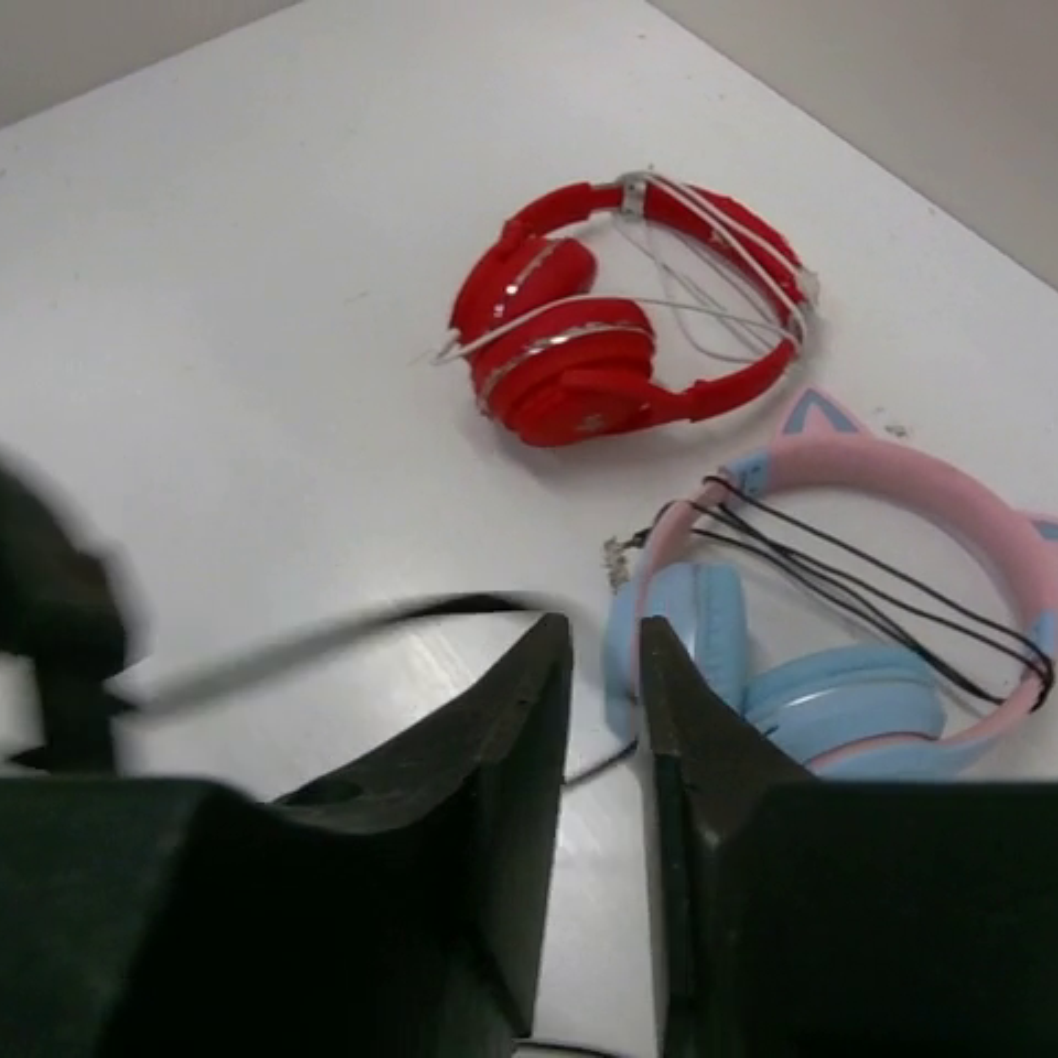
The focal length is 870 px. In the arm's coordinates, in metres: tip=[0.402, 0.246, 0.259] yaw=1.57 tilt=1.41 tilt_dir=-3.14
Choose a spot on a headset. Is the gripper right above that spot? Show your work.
Headset: pixel (849, 710)
Spot straight below the gripper: (637, 871)
Error right in the picture ≈ 0.077 m
Error up in the picture ≈ 0.041 m
Picture right, in the arm's axes = (cos(yaw), sin(yaw)) = (cos(1.57), sin(1.57)) = (0.001, 1.000)
Picture up, in the arm's axes = (-sin(yaw), cos(yaw)) = (-1.000, 0.001)
Move = error right * picture right + error up * picture up = 0.077 * (0.001, 1.000) + 0.041 * (-1.000, 0.001) = (-0.041, 0.077) m
New position = tip + move = (0.402, 0.246) + (-0.041, 0.077) = (0.361, 0.323) m
Length of the move = sqrt((-0.041)^2 + 0.077^2) = 0.087 m
Lined up (within 0.02 m)? 0.087 >= 0.02, so no
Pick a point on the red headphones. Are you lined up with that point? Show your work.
Red headphones: pixel (560, 353)
Spot straight below the gripper: (637, 871)
Error right in the picture ≈ -0.034 m
Error up in the picture ≈ 0.210 m
Picture right, in the arm's axes = (cos(yaw), sin(yaw)) = (cos(1.57), sin(1.57)) = (0.001, 1.000)
Picture up, in the arm's axes = (-sin(yaw), cos(yaw)) = (-1.000, 0.001)
Move = error right * picture right + error up * picture up = -0.034 * (0.001, 1.000) + 0.210 * (-1.000, 0.001) = (-0.210, -0.034) m
New position = tip + move = (0.402, 0.246) + (-0.210, -0.034) = (0.192, 0.212) m
Length of the move = sqrt((-0.210)^2 + (-0.034)^2) = 0.213 m
Lined up (within 0.02 m)? 0.213 >= 0.02, so no
